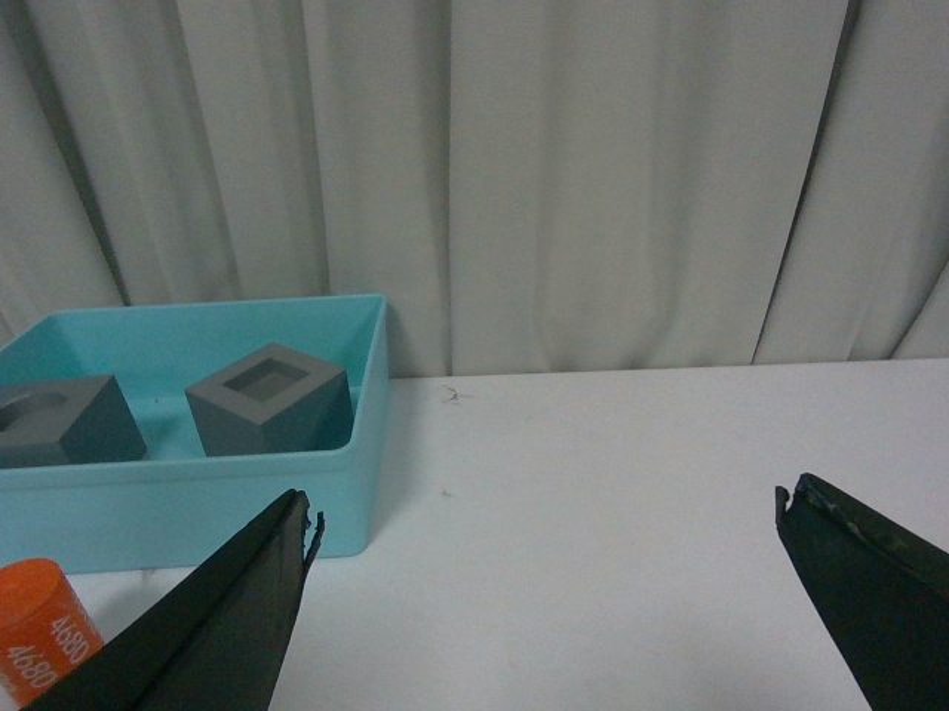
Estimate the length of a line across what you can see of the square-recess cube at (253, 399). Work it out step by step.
Physical size ≈ 12.3 cm
Edges: (189, 403), (349, 394)
Size in pixels = √((349 - 189)² + (403 - 394)²) = 160 px
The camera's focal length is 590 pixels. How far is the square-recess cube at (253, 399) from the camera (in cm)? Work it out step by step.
Distance = focal length · physical size / size in pixels = 590 · 12.3 / 160 = 45.4 cm
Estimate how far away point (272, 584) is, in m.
0.085
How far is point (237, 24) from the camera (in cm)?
43.4
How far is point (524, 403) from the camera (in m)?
0.581
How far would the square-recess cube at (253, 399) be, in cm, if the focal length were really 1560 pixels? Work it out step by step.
Distance = focal length · physical size / size in pixels = 1560 · 12.3 / 160 = 119.9 cm
